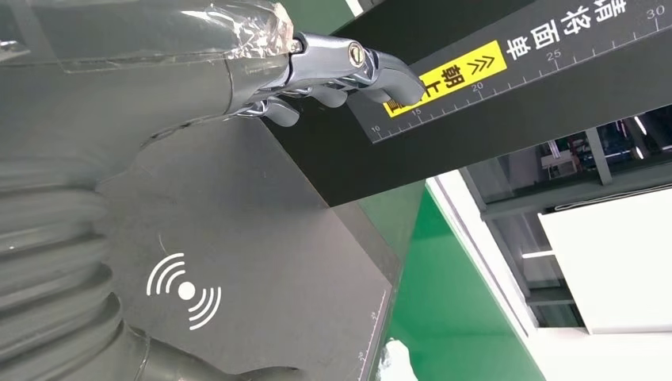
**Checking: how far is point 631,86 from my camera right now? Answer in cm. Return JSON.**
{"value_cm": 19.6}

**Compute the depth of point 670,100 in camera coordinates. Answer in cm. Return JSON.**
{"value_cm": 19.4}

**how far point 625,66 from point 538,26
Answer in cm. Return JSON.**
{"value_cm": 5.3}

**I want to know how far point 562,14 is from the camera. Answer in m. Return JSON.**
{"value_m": 0.187}

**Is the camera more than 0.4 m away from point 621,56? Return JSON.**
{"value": false}

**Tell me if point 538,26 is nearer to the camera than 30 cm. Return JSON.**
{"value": true}

